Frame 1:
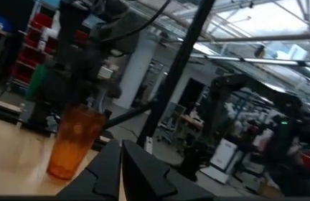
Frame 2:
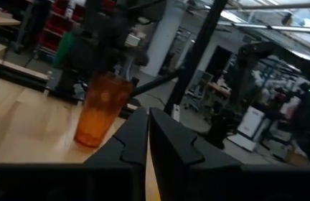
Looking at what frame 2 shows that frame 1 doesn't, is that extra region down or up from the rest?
down
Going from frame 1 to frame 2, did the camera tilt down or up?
down
